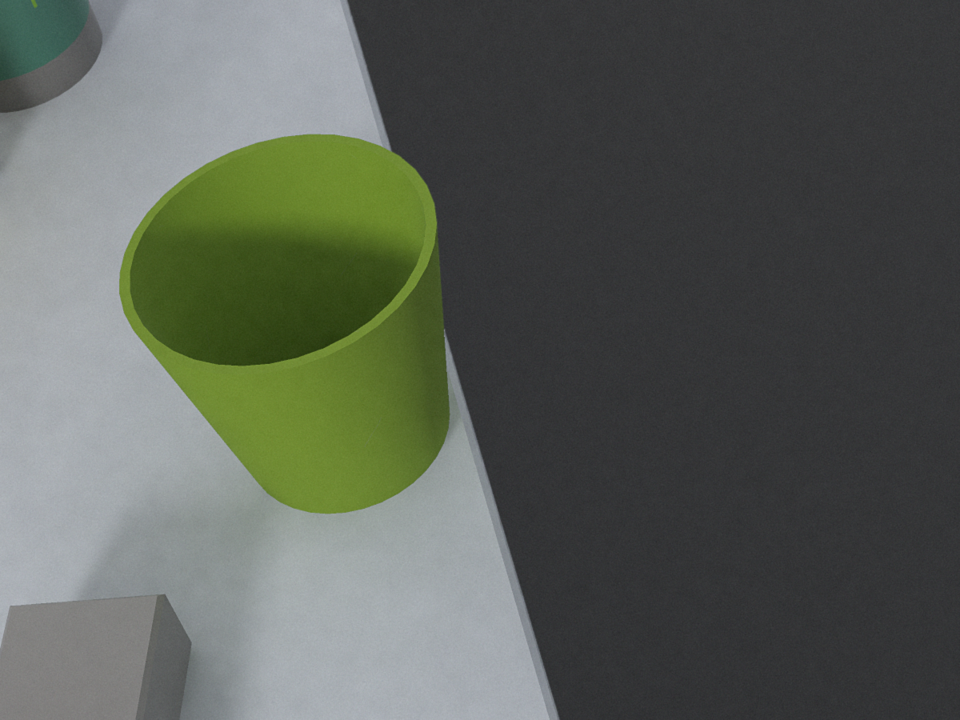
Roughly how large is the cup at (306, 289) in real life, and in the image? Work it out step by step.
Actual span ≈ 10.6 cm
Edge pixels: (204, 165), (439, 451)
Apparent span = √((439 − 204)² + (451 − 165)²) = 370 px
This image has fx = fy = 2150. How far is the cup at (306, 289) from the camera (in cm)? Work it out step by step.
Distance = focal length × actual span ÷ apparent span = 2150 × 10.6 ÷ 370 = 61.6 cm
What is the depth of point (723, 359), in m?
1.522
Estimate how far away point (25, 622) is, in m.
0.583
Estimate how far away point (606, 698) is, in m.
1.360
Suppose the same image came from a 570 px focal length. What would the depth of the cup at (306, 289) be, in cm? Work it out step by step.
Distance = focal length × actual span ÷ apparent span = 570 × 10.6 ÷ 370 = 16.3 cm
